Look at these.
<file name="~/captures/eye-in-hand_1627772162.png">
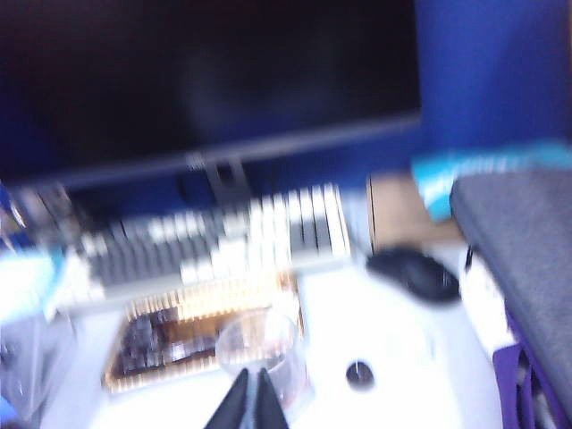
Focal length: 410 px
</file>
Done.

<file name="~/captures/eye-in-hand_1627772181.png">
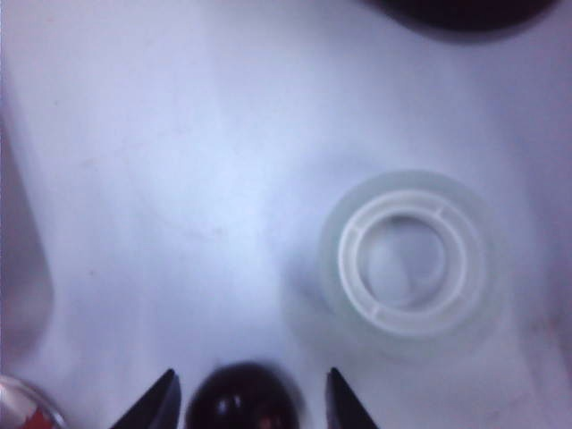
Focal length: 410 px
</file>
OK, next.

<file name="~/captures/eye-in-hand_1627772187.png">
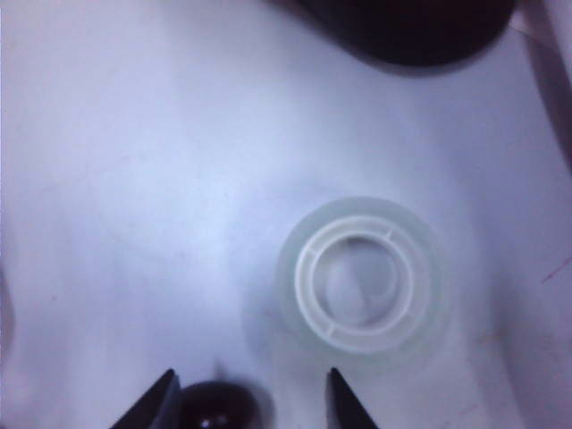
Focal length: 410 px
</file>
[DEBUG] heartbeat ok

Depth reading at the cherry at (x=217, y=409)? Roughly 4.3 inches from the viewpoint.
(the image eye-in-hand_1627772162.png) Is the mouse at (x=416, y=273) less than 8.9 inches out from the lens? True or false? false
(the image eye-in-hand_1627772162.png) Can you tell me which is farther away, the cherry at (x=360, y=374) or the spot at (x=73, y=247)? That's the spot at (x=73, y=247).
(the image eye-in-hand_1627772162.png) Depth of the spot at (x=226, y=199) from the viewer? Roughly 27.9 inches.
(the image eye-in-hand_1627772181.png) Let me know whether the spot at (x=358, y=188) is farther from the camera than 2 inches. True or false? true
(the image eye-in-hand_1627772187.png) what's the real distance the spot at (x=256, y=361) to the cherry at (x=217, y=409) My estimate is 0.7 inches.
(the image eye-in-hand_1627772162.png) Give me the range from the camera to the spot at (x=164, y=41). Close to 19.3 inches.
